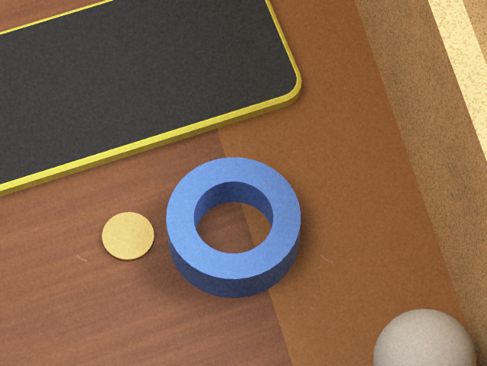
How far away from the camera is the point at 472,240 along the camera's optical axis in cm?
77.9

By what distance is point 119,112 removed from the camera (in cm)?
86.1

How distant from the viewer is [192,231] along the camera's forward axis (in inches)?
32.45

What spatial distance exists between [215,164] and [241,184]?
0.53 inches

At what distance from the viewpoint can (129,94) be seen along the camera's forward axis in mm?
864

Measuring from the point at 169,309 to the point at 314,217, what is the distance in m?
0.071

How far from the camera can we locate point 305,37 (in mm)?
886

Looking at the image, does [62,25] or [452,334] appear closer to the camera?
[452,334]

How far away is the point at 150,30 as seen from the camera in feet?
2.882

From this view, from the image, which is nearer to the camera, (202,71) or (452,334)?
(452,334)

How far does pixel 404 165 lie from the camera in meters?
0.858

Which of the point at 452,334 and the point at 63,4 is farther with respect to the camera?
the point at 63,4

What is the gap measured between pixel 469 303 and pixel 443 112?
8.4 centimetres

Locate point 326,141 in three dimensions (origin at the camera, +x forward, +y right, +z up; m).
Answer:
(0.863, 0.035, 0.017)

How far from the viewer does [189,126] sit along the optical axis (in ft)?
2.815

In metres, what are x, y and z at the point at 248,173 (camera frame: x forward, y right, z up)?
(0.836, 0.002, 0.004)

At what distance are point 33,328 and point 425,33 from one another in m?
0.198

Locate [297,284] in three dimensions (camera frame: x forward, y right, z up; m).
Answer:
(0.835, 0.022, -0.041)

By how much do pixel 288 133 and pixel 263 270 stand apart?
0.243 feet

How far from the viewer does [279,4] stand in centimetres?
89.3
